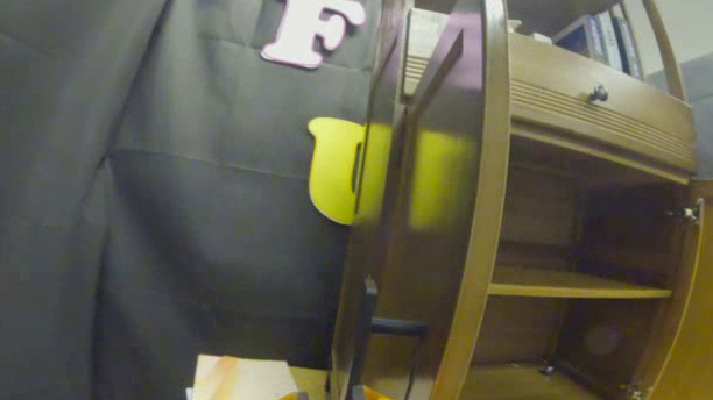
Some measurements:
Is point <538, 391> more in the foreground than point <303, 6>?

yes

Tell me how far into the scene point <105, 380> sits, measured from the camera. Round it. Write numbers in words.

sixty-seven centimetres

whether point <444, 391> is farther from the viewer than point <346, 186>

no

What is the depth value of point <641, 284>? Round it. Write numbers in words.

fifty-eight centimetres

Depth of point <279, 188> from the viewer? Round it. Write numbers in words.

ninety-one centimetres

